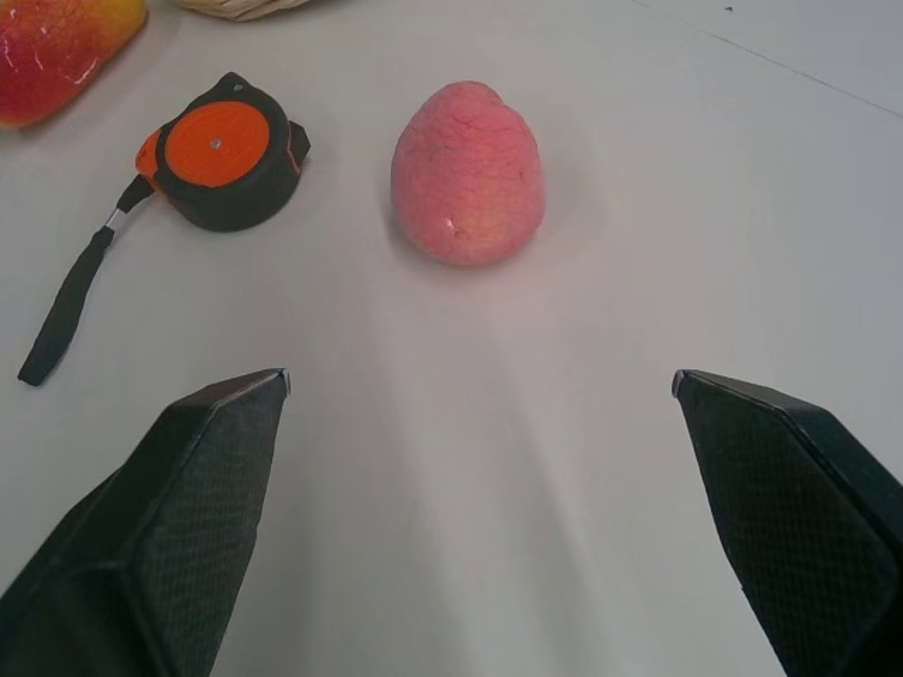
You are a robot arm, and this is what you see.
Question: From this vantage point, how far off is the peach at (469,189)?
A. 20 in
B. 12 in
C. 5 in
D. 8 in
Answer: D

Question: Test: the peach at (469,189) width greater than 4 in?
A. No
B. Yes
Answer: A

